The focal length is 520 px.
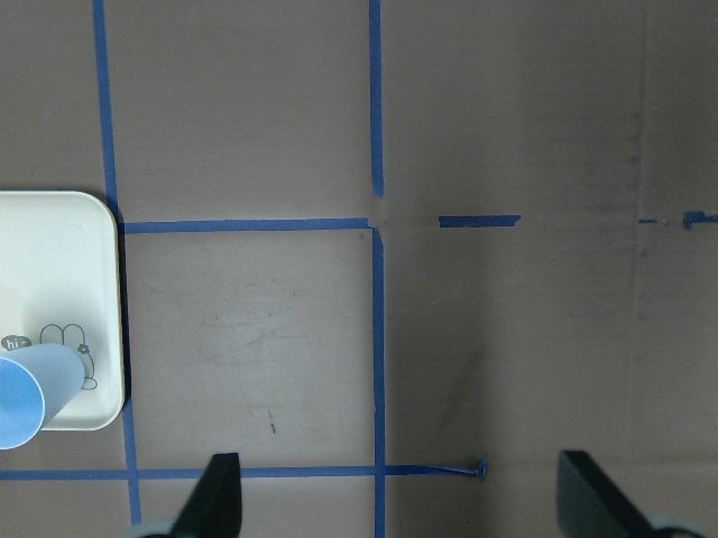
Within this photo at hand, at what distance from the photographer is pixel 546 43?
17.96 inches

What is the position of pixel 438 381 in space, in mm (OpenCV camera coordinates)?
(71, 108, 495)

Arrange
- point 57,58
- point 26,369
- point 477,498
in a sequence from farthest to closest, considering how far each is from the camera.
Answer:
point 477,498, point 57,58, point 26,369

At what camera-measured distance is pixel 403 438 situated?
0.502 meters

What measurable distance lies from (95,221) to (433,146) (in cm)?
31.3

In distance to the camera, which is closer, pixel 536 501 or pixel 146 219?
pixel 146 219

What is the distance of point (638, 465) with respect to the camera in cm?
50.6

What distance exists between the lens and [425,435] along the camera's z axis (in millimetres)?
501

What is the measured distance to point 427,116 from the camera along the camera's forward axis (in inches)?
18.26

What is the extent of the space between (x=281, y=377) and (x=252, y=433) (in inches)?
2.47

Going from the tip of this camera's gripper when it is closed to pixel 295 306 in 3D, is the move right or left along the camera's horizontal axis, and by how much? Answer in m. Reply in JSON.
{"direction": "left", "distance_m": 0.075}

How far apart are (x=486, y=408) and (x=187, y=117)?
0.387 m

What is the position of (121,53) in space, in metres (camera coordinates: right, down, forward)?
(-0.213, -0.190, 0.457)

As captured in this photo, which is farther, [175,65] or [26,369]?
[175,65]

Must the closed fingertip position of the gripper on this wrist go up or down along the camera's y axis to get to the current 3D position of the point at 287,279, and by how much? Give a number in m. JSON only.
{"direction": "up", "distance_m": 0.048}

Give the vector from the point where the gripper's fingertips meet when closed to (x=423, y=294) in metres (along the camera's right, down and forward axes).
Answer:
(0.044, -0.034, 0.323)

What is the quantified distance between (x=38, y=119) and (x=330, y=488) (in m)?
0.437

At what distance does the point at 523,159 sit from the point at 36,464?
54.8cm

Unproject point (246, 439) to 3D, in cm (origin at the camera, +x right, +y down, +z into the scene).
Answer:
(-11.4, 16.6, 50.2)

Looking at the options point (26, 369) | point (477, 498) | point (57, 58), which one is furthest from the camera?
point (477, 498)

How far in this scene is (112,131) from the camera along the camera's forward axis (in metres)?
0.465

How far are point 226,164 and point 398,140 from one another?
0.157 m

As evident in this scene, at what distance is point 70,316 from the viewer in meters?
0.483

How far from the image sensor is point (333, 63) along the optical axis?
18.04 inches

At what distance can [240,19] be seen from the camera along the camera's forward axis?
1.487ft

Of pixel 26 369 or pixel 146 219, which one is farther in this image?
pixel 146 219

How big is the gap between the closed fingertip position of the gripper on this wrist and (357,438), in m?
0.358
